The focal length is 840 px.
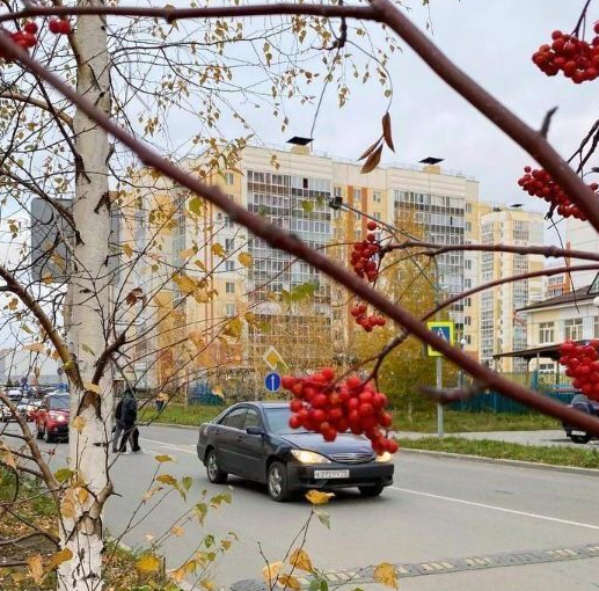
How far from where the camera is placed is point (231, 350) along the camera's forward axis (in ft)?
11.3

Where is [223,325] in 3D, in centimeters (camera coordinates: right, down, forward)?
(-29, 11, 323)

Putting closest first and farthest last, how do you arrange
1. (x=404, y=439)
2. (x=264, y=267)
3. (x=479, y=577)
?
1. (x=264, y=267)
2. (x=479, y=577)
3. (x=404, y=439)

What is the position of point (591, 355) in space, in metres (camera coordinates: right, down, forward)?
(0.67, 0.14, 1.93)

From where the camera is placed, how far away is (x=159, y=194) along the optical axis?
4.16 meters

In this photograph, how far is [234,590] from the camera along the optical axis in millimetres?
7122

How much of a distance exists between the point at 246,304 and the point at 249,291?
0.26 meters

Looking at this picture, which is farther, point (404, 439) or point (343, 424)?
point (404, 439)

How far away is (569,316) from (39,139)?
5076 centimetres

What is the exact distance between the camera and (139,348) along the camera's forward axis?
12.2 feet

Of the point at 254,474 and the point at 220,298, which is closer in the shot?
the point at 220,298

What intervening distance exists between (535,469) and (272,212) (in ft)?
46.6

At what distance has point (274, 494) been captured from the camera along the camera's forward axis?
12134mm

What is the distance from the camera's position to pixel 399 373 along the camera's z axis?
29.5m

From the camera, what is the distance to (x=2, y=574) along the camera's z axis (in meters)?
5.80

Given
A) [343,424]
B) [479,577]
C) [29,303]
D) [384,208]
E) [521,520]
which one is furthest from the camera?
[384,208]

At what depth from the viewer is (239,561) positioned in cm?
829

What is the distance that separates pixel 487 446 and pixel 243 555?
36.9ft

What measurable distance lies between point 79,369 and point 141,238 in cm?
124

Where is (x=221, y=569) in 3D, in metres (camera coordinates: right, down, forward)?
(-0.72, 2.53, 7.93)

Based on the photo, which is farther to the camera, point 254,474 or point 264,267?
point 254,474

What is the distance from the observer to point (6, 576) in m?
5.63

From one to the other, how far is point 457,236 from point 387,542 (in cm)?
5158
